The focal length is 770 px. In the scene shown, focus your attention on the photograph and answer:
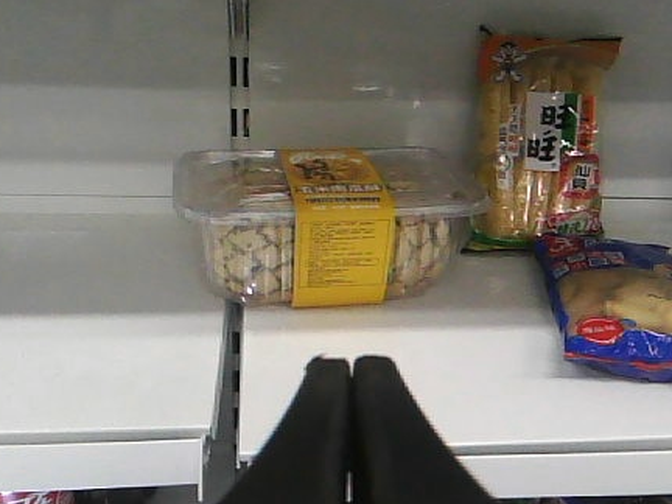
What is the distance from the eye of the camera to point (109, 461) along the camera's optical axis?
17.77 inches

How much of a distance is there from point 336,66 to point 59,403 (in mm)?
391

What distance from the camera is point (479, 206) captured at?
1.882 ft

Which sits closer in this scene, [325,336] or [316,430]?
[316,430]

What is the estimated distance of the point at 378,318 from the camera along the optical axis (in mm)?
584

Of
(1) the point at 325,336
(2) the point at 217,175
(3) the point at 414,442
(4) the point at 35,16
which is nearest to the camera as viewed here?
(3) the point at 414,442

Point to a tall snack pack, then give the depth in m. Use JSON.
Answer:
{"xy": [545, 137], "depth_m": 0.678}

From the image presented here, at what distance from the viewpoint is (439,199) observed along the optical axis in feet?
1.885

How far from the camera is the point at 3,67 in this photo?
0.693 meters

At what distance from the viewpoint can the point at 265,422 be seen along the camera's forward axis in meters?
0.464

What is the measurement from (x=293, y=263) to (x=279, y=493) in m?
0.489

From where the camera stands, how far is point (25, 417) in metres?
0.465

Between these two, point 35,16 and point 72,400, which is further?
point 35,16

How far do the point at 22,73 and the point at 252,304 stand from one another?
0.315 metres

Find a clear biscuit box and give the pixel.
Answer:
(321, 223)

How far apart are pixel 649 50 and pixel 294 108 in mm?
343

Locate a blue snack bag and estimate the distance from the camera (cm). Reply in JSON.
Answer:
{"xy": [630, 310], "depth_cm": 53.0}

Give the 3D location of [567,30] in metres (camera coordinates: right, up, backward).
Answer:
(0.216, 0.207, -0.708)

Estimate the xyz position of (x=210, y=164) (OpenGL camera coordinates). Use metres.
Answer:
(-0.103, 0.072, -0.631)

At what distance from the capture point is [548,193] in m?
0.685
